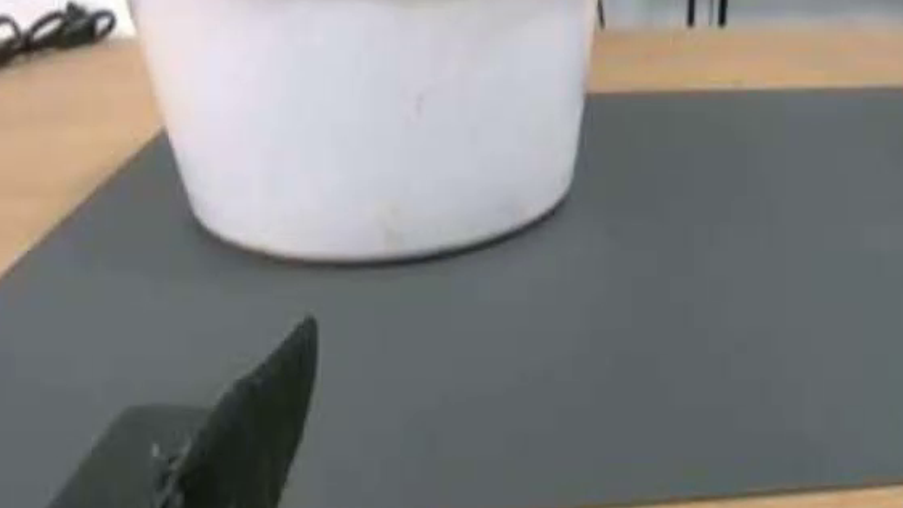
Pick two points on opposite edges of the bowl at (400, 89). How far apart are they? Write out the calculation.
Real size: about 18.9 cm
Endpoints: (153, 89), (585, 89)
Apparent size = 585 - 153 = 432 px
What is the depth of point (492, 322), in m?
0.306
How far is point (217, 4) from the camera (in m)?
0.289
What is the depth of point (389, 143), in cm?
31.2
